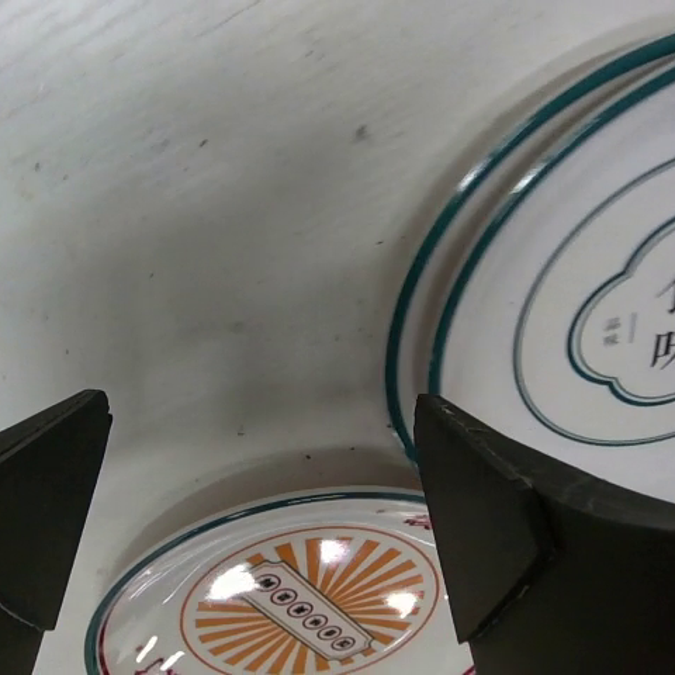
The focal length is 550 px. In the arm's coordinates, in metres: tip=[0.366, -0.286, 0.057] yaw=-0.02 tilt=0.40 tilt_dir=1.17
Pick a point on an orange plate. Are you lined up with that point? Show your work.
Orange plate: pixel (288, 605)
Where the gripper would land: (245, 343)
Offset right in the picture ~ 0.016 m
Offset up in the picture ~ -0.142 m
Picture right, in the arm's axes = (cos(yaw), sin(yaw)) = (cos(-0.02), sin(-0.02)) = (1.000, -0.020)
Picture up, in the arm's axes = (-sin(yaw), cos(yaw)) = (0.020, 1.000)
Move = offset right * picture right + offset up * picture up = 0.016 * (1.000, -0.020) + (-0.142) * (0.020, 1.000) = (0.013, -0.142) m
Target = tip + move = (0.366, -0.286) + (0.013, -0.142) = (0.379, -0.428) m
Distance to move = sqrt(0.013**2 + (-0.142)**2) = 0.143 m
Lined up (within 0.02 m)? 0.143 >= 0.02, so no
